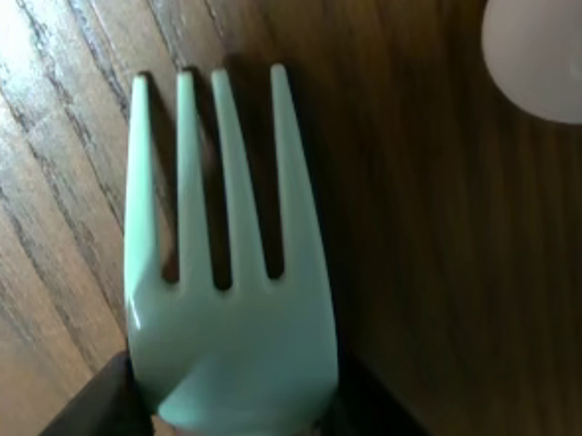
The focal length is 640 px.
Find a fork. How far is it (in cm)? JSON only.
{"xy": [233, 348], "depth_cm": 7.7}
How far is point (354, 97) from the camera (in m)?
0.07
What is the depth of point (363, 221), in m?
0.08
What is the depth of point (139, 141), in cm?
7.4
